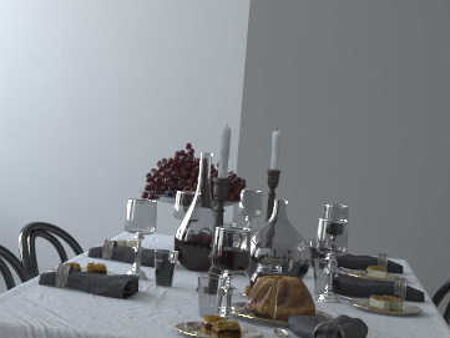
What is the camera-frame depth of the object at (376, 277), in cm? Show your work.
Edges: (338, 275), (405, 277)
True size parallel to the image plane ≈ 20.8 cm
Apparent size = √((405 − 338)² + (277 − 275)²) = 67 px
Focal length ≈ 1110 px
Distance from the camera = focal length × true size / apparent size = 1110 × 20.8 / 67 = 344.6 cm
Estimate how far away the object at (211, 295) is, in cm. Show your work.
Edges: (206, 273), (212, 314)
True size parallel to the image plane ≈ 9.6 cm
Apparent size = √((212 − 206)² + (314 − 273)²) = 41 px
Distance from the camera = focal length × true size / apparent size = 1110 × 9.6 / 41 = 259.9 cm
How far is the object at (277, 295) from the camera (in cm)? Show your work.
Edges: (246, 306), (315, 306)
True size parallel to the image plane ≈ 16.1 cm
Apparent size = 315 − 246 = 69 px
Distance from the camera = focal length × true size / apparent size = 1110 × 16.1 / 69 = 259.0 cm
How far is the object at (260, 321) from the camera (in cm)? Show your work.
Edges: (234, 306), (332, 318)
True size parallel to the image plane ≈ 23.1 cm
Apparent size = √((332 − 234)² + (318 − 306)²) = 99 px
Distance from the camera = focal length × true size / apparent size = 1110 × 23.1 / 99 = 259.0 cm
